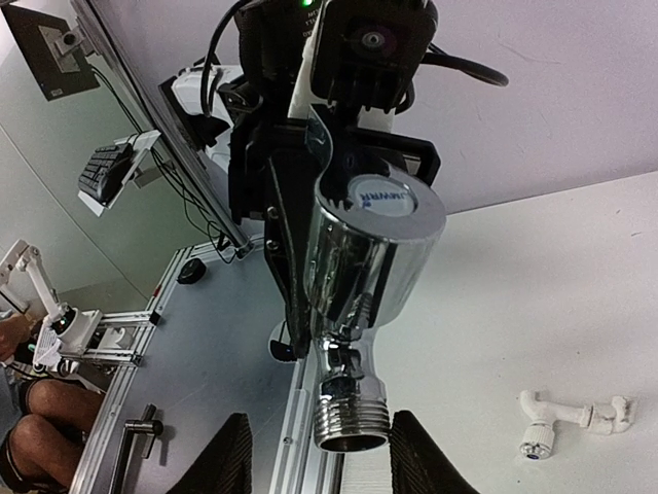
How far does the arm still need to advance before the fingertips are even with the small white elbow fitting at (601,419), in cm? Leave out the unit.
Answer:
10.1
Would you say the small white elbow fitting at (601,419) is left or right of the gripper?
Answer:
right
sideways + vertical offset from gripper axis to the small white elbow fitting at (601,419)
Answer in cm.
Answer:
31.3 to the right / 20.9 down
